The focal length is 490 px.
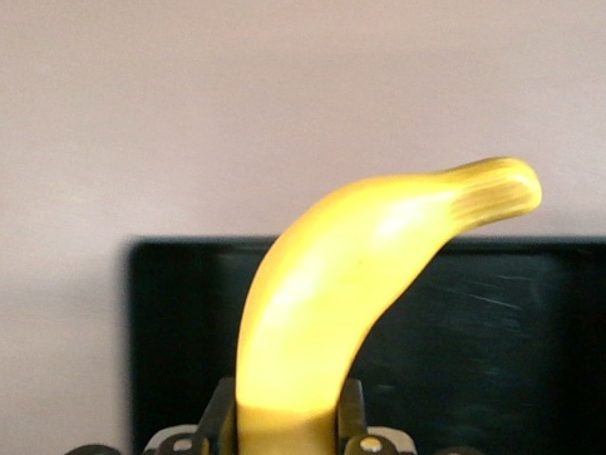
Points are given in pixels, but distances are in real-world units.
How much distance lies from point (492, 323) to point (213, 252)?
0.215m

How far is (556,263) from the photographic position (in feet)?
1.137

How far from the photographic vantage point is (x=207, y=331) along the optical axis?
14.83 inches

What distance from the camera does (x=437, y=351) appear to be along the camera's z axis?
0.358 m

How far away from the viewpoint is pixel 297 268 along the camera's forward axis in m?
0.134

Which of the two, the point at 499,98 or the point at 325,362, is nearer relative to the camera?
the point at 325,362

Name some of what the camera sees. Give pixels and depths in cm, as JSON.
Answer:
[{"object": "banana", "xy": [340, 298], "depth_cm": 13.3}]

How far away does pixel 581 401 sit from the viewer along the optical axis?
1.125 feet

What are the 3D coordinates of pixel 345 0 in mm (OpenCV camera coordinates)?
(32, -170, 366)

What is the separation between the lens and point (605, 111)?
1.124 ft

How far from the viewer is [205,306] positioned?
376 millimetres

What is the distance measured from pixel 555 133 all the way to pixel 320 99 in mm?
173

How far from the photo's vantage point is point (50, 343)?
0.397 m

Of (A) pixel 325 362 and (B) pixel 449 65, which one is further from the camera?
(B) pixel 449 65

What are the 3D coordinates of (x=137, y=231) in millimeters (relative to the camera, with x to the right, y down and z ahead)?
(-130, 4, 387)

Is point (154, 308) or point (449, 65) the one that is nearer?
point (154, 308)

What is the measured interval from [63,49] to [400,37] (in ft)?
0.869

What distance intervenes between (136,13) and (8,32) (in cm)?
10.8
